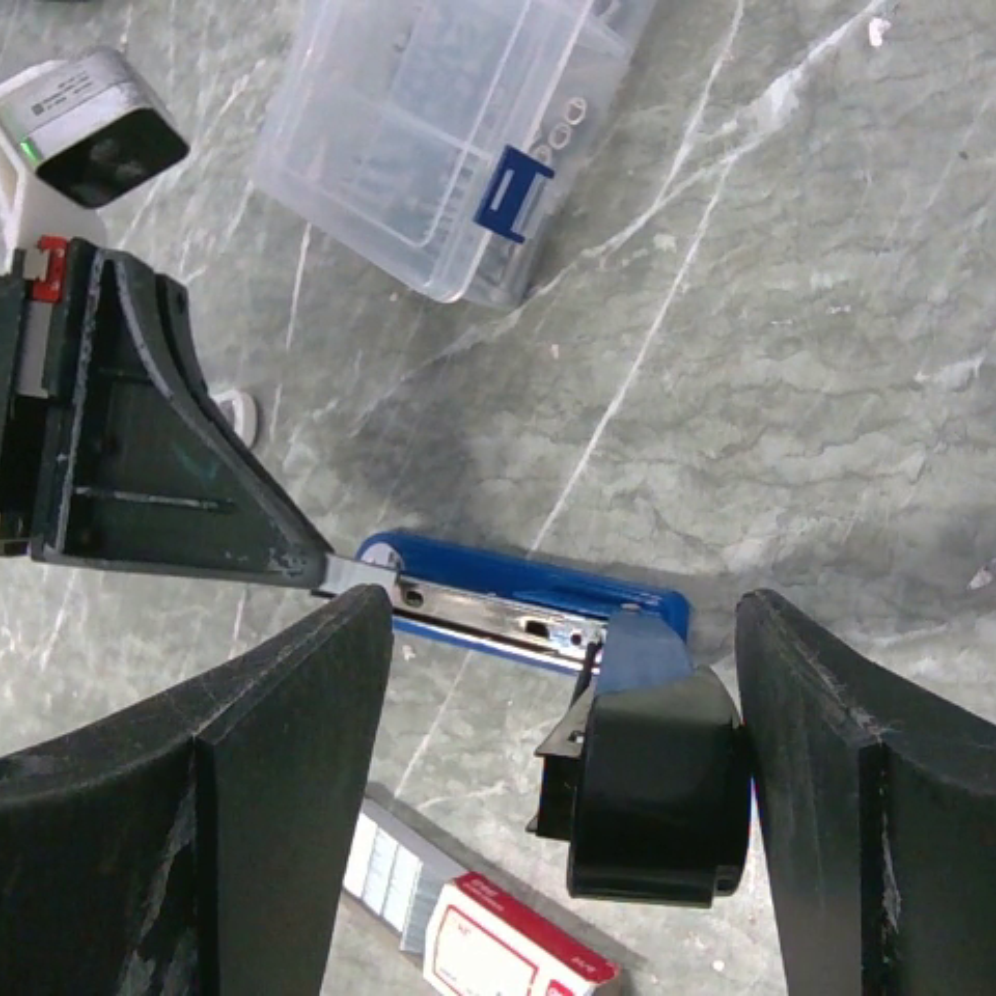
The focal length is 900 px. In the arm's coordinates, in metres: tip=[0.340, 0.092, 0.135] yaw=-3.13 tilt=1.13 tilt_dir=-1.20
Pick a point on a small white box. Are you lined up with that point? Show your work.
Small white box: pixel (499, 953)
Going straight down, the gripper lands at: (854, 609)
Error right in the picture ≈ -0.116 m
Error up in the picture ≈ -0.110 m
Picture right, in the arm's axes = (cos(yaw), sin(yaw)) = (cos(-3.13), sin(-3.13)) = (-1.000, -0.012)
Picture up, in the arm's axes = (-sin(yaw), cos(yaw)) = (0.012, -1.000)
Move = error right * picture right + error up * picture up = -0.116 * (-1.000, -0.012) + (-0.110) * (0.012, -1.000) = (0.115, 0.111) m
Goal = tip + move = (0.340, 0.092) + (0.115, 0.111) = (0.455, 0.203) m
Length of the move = sqrt(0.115^2 + 0.111^2) = 0.160 m
Lined up (within 0.02 m)? 0.160 >= 0.02, so no
